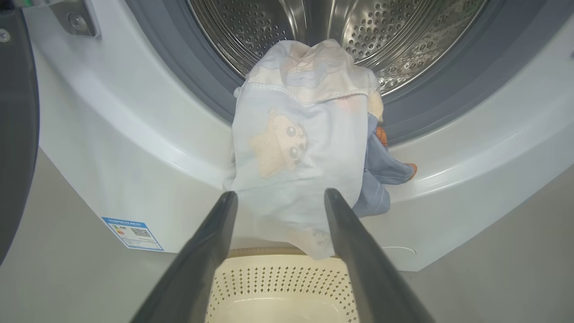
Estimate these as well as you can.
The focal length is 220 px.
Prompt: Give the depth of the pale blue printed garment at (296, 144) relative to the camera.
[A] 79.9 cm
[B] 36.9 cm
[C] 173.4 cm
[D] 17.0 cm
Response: [D] 17.0 cm

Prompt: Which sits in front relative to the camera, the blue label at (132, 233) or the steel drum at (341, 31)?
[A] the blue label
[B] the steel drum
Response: [A] the blue label

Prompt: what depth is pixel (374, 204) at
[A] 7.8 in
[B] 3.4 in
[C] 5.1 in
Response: [A] 7.8 in

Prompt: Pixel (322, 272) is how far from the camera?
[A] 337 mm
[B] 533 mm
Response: [A] 337 mm

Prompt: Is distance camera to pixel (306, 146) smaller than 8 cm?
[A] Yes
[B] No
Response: [B] No

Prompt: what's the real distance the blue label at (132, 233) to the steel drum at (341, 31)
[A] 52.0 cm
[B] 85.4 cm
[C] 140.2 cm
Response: [A] 52.0 cm

